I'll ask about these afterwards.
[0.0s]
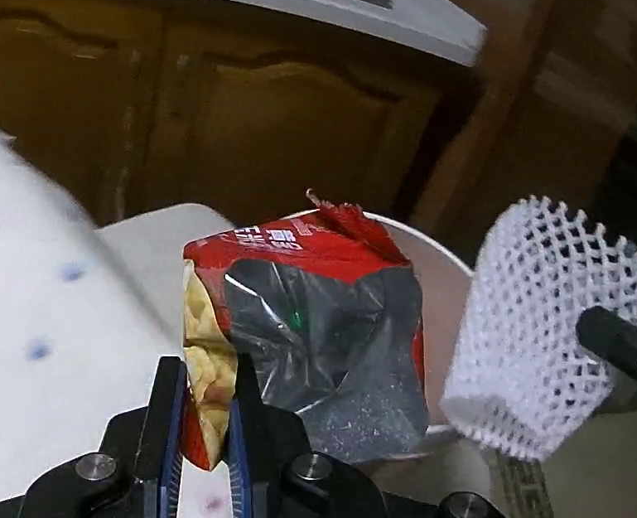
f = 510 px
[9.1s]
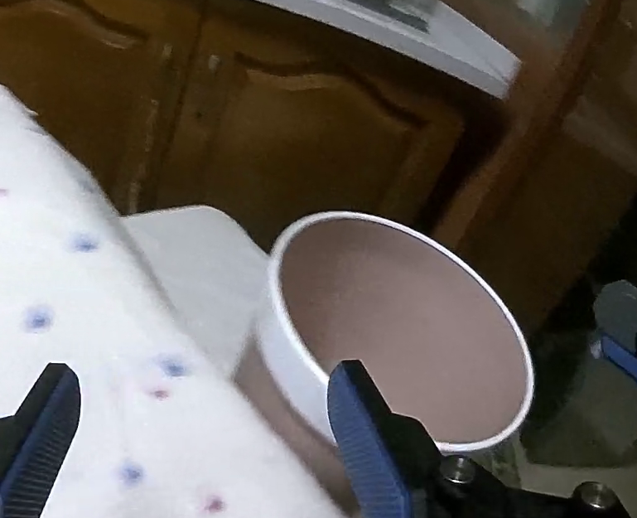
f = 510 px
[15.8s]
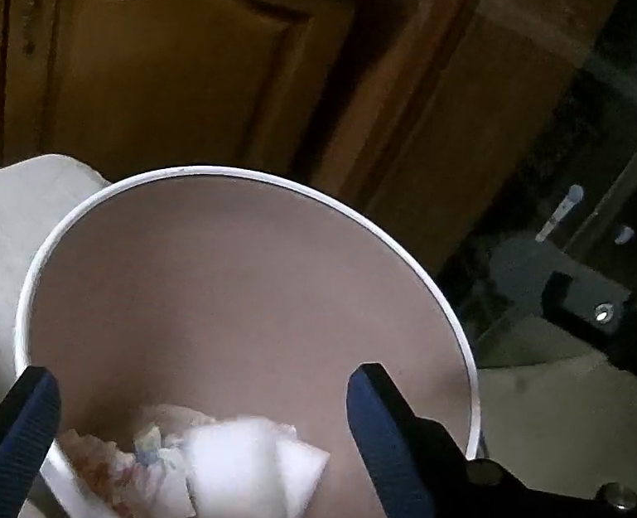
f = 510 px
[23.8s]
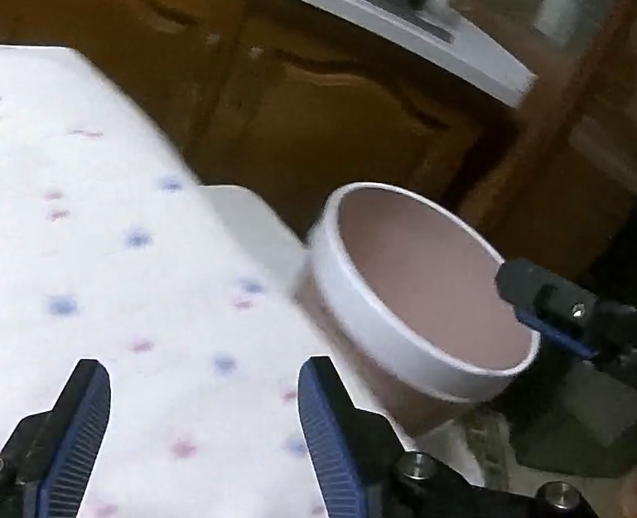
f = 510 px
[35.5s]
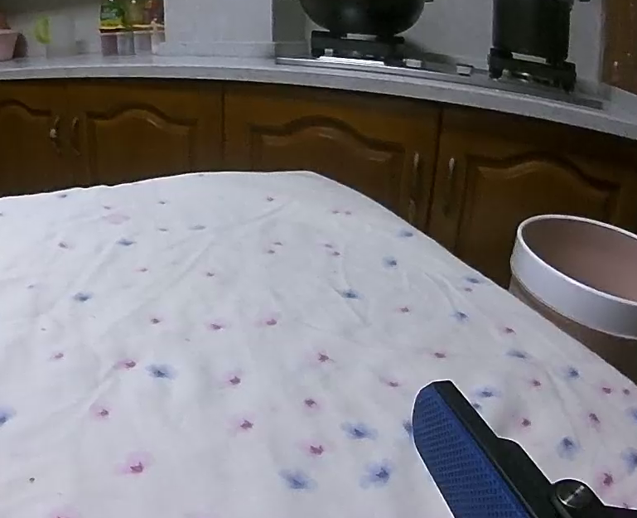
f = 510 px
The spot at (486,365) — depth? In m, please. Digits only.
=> 0.327
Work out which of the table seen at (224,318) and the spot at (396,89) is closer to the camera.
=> table seen at (224,318)
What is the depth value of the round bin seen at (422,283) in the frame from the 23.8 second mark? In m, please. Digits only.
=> 0.510
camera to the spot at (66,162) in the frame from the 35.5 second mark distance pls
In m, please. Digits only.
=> 1.216
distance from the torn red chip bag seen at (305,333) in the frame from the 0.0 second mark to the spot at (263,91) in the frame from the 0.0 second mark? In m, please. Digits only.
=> 0.721
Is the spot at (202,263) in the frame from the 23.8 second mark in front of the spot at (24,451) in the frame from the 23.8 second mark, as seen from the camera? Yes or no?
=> No
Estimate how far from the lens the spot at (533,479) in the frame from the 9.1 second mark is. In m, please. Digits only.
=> 1.273
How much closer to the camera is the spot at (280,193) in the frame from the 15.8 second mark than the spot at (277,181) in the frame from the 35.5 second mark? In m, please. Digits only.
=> 0.349
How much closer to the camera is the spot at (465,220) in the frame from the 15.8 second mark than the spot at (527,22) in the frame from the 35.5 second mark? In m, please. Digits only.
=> 0.213
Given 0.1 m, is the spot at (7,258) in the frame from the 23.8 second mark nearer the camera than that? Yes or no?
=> No
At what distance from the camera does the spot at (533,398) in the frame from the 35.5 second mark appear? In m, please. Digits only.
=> 0.296
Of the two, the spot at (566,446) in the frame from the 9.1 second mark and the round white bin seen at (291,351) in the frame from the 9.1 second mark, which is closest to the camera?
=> round white bin seen at (291,351) in the frame from the 9.1 second mark
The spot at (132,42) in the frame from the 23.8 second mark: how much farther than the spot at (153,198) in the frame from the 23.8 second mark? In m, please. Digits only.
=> 0.430
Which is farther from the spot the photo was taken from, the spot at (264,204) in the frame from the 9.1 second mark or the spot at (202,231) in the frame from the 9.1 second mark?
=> spot at (264,204) in the frame from the 9.1 second mark
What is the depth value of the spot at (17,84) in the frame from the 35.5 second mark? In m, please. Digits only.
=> 1.202
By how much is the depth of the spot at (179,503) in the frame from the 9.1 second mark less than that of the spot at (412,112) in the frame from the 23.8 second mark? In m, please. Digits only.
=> 0.661
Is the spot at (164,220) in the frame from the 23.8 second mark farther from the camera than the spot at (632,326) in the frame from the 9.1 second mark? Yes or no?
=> Yes
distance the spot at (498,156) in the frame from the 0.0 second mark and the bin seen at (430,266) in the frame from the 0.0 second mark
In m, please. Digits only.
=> 0.413
